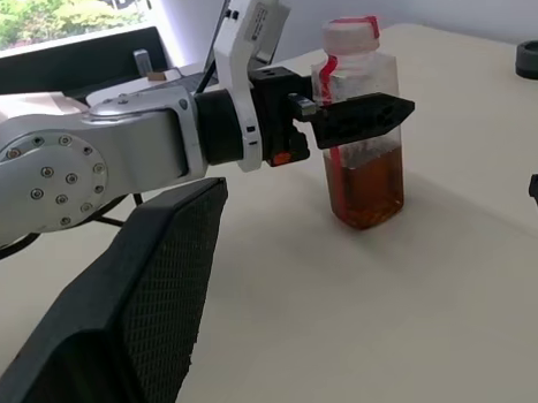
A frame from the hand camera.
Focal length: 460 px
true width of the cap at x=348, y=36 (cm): 2.4
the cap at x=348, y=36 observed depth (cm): 30.1
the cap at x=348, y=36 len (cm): 3.8
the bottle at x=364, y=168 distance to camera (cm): 34.0
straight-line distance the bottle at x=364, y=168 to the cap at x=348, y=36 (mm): 99
